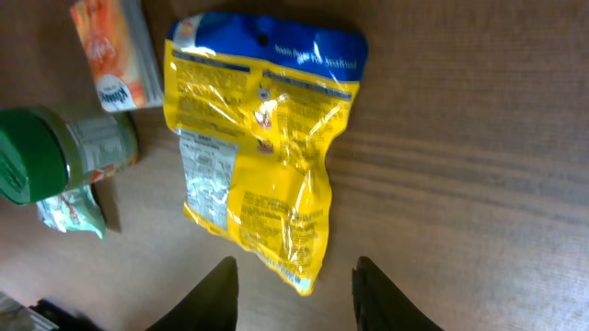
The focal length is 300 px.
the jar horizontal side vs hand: Left.
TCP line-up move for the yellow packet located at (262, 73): 17 millimeters left and 48 millimeters up.
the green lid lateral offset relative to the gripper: 167 millimeters left.
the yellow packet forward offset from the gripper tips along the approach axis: 104 millimeters.
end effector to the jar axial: 113 millimeters.
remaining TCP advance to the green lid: 98 millimeters.
